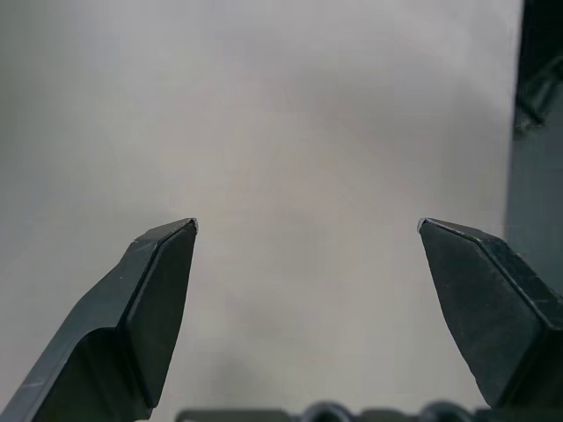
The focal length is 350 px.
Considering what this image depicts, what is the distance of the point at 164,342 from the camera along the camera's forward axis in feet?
0.24

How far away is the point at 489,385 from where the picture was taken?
0.07 metres

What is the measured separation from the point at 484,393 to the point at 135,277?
0.07 meters

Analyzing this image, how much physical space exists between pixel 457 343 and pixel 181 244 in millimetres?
69

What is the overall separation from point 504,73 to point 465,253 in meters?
0.28

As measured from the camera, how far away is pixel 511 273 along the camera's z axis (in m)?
0.07

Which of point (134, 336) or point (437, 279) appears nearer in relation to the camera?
point (134, 336)

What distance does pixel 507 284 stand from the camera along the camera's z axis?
0.219ft

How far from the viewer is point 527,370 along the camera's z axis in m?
0.06

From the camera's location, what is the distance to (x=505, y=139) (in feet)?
0.81

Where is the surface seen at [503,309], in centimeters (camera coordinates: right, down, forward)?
(4.4, 1.9, 6.7)

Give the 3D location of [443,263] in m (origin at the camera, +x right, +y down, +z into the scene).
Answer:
(0.042, 0.013, 0.089)

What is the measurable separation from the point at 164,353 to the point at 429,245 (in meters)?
0.07

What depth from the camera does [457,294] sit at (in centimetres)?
8.2

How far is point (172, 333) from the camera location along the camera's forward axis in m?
0.08

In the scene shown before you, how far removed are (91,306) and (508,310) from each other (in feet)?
0.25

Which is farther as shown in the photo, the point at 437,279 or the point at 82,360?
the point at 437,279

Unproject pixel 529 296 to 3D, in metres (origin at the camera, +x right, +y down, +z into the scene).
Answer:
(0.045, 0.015, 0.063)

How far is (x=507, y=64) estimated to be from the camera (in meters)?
0.29

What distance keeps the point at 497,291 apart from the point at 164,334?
0.07 m
